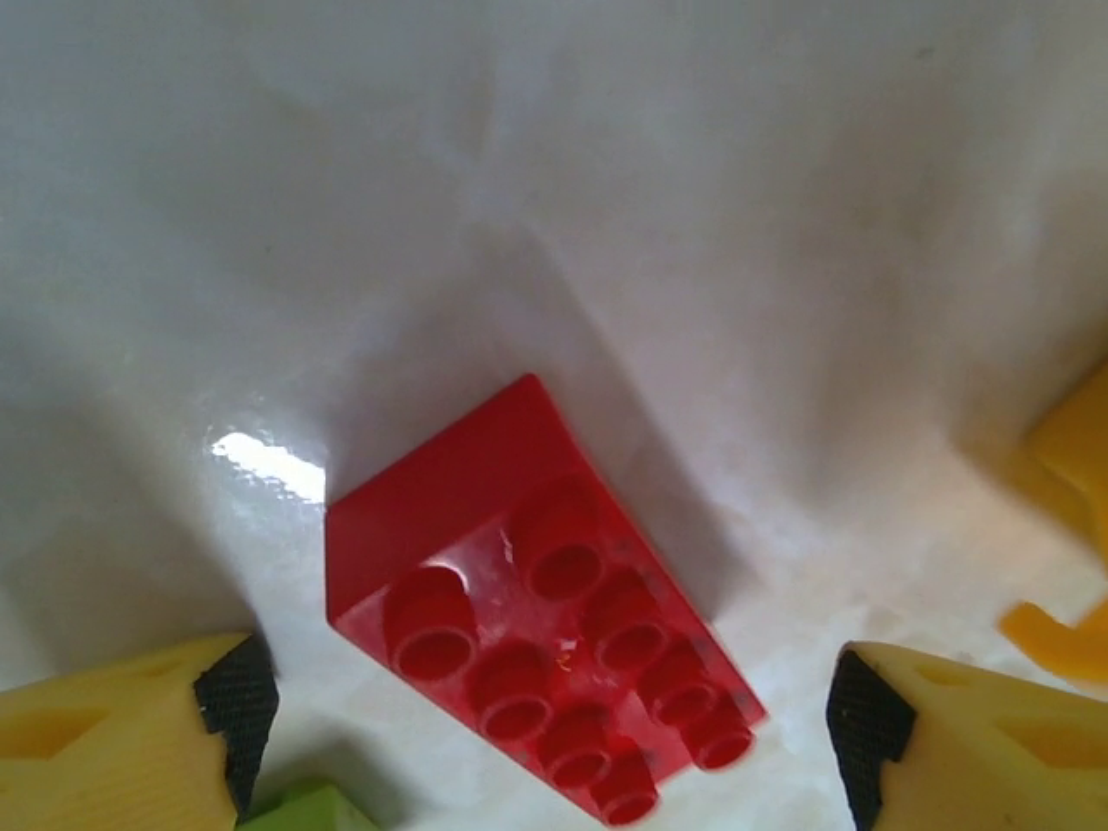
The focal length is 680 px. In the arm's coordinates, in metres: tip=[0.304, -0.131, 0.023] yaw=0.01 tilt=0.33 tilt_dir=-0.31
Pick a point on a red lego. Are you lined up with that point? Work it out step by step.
Red lego: pixel (547, 667)
Where the gripper would land: (548, 669)
Gap right in the image ≈ -0.003 m
Gap up in the image ≈ 0.012 m
Image right, in the arm's axes = (cos(yaw), sin(yaw)) = (cos(0.01), sin(0.01)) = (1.000, 0.010)
Image up, in the arm's axes = (-sin(yaw), cos(yaw)) = (-0.010, 1.000)
Move = gap right × image right + gap up × image up = -0.003 × (1.000, 0.010) + 0.012 × (-0.010, 1.000) = (-0.003, 0.012) m
New position = tip + move = (0.304, -0.131) + (-0.003, 0.012) = (0.301, -0.119) m
Distance to move = √((-0.003)² + 0.012²) = 0.012 m
Lined up (within 0.02 m)? 0.012 < 0.02, so yes
